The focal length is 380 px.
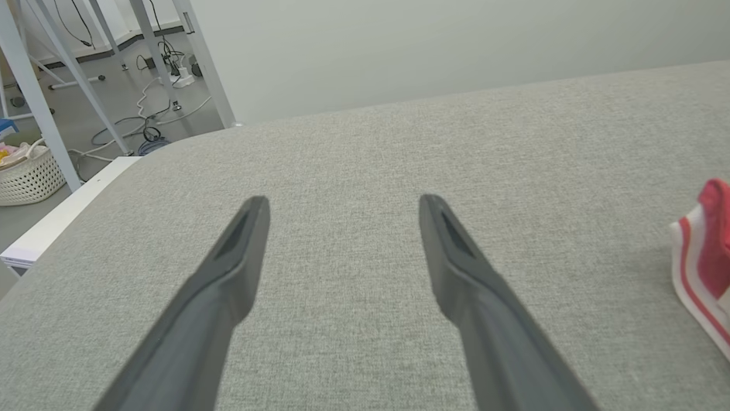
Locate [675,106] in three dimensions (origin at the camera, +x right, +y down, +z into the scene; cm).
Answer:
(25.1, -8.1, 31.7)

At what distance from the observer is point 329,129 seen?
1.276ft

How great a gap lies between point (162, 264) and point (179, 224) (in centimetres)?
4.4

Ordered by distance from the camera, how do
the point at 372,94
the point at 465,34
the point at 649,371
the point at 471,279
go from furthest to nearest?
the point at 372,94, the point at 465,34, the point at 649,371, the point at 471,279

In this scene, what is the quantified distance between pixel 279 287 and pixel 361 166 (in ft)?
0.424

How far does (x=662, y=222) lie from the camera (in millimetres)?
226

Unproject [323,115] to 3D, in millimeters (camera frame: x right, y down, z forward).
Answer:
(-49, -106, 435)

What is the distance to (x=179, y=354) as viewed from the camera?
61mm

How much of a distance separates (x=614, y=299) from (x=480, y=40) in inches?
20.02

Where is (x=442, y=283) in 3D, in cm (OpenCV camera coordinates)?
(1.7, 1.8, 8.9)

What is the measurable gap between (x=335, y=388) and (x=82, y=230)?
0.305 meters

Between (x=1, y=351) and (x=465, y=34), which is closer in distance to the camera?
(x=1, y=351)

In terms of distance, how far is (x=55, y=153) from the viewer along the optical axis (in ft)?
3.032

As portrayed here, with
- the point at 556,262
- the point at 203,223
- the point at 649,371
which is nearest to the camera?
the point at 649,371

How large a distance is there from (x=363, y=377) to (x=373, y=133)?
0.232 m

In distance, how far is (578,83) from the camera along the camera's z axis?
0.394 m

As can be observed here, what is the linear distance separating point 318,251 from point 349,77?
0.472m

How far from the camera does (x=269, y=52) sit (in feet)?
2.042

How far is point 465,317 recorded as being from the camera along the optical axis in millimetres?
81

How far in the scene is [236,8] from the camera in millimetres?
575

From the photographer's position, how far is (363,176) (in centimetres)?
30.5

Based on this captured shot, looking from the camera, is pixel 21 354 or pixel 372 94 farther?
pixel 372 94
